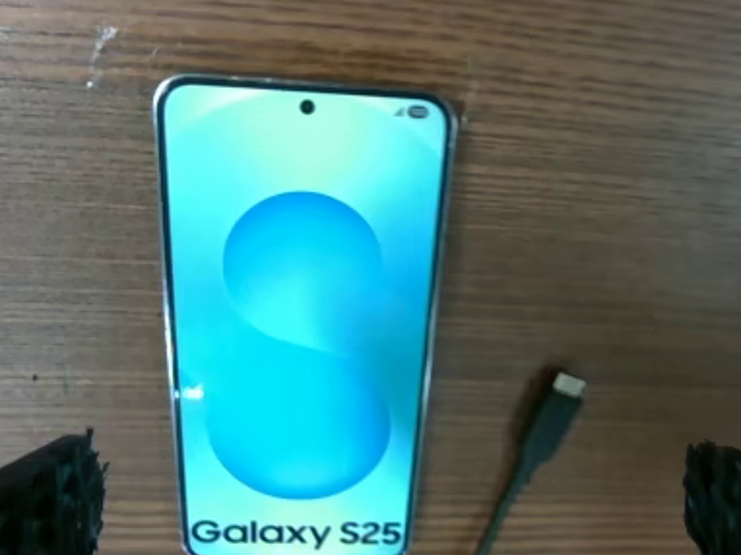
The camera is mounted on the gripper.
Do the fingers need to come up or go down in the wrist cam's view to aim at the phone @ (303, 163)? Up.
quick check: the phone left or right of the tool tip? Left.
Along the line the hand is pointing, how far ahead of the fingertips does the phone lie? 73mm.
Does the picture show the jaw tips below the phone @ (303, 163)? Yes.
